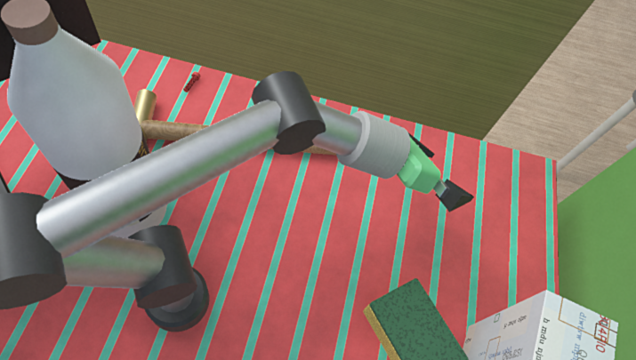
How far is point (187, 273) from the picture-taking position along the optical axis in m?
0.40

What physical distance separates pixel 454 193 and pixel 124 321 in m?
0.38

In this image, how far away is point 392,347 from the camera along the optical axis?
50.6 centimetres

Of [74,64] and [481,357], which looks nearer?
[74,64]

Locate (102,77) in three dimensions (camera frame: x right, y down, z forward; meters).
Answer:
(-0.168, -0.080, 0.357)

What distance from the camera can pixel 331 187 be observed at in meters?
0.62

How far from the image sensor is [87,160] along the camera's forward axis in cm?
39.0

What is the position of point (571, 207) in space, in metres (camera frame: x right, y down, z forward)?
(0.408, 0.044, 0.765)

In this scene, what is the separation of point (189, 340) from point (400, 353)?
229mm

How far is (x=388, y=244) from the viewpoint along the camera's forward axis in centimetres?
59.5

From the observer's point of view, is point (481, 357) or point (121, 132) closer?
point (121, 132)

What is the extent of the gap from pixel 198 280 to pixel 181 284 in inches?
4.69

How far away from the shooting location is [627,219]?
2.054 ft

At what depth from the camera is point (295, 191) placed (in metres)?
0.61

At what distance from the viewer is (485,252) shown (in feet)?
2.00

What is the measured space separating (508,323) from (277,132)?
0.29 m
